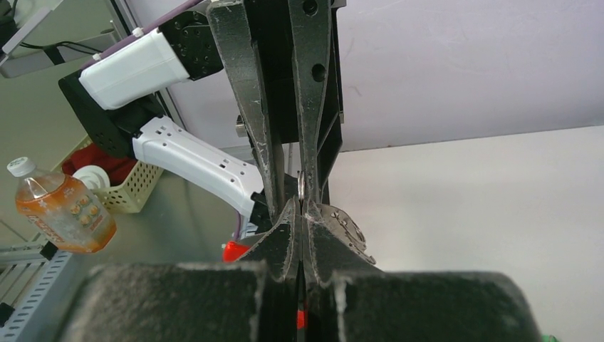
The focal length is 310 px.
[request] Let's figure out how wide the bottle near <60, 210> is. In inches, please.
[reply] 4in
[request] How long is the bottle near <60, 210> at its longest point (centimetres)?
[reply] 20cm
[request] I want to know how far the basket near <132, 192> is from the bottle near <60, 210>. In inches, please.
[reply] 5in
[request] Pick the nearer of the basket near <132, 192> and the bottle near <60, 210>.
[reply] the bottle
